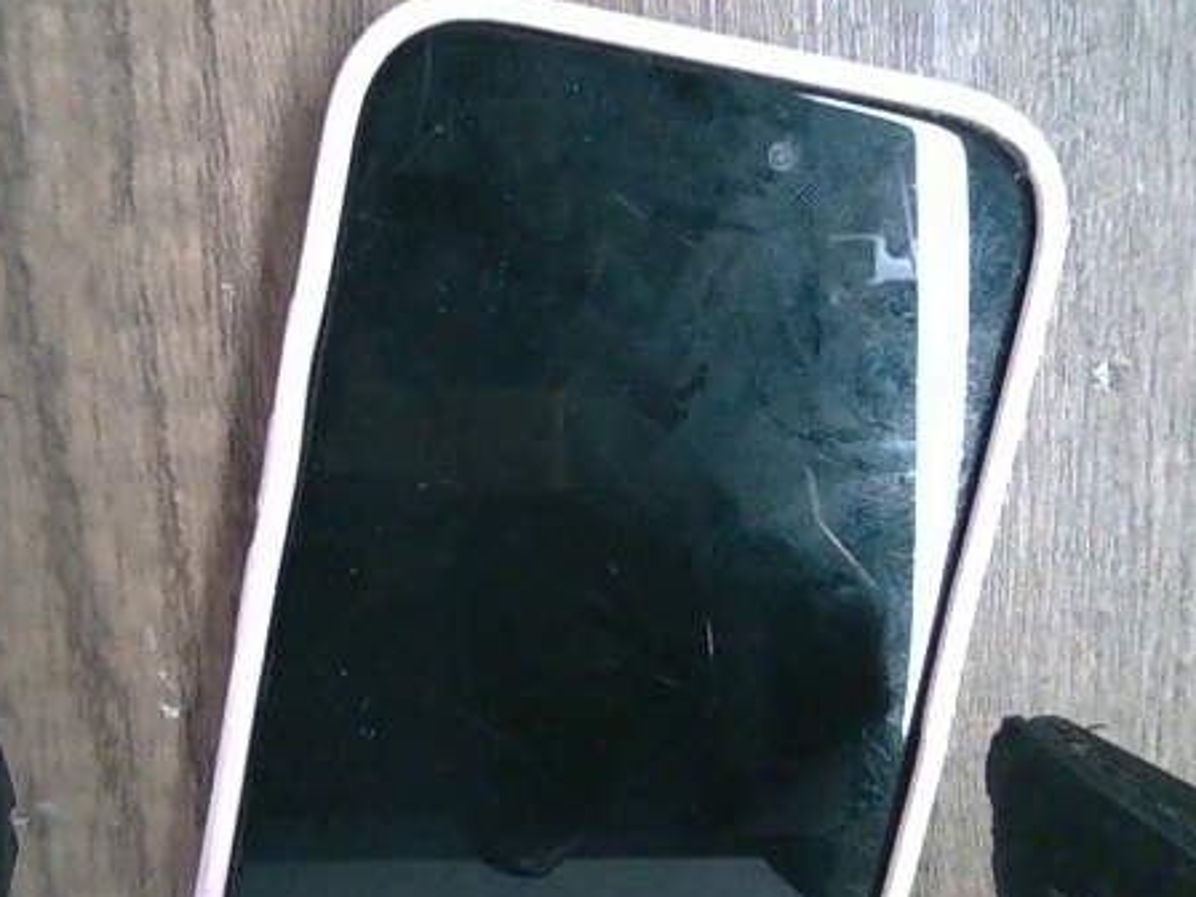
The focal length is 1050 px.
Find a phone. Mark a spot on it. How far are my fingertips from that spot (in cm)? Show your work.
Where the fingertips would meet: pixel (495, 788), depth ≈ 9.5 cm
Phone: pixel (671, 311), depth ≈ 10.5 cm
Ahead = object depth - fingertip depth = 10.5 - 9.5 = 1.0 cm
Right of the fingertips ≈ 1.8 cm
Down from the fingertips ≈ -4.4 cm
Distance = √(ahead² + right² + down²) = √(1.0² + 1.8² + (-4.4)²) = 4.9 cm
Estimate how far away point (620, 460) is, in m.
0.107
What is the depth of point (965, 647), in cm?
12.4
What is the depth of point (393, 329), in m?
0.104
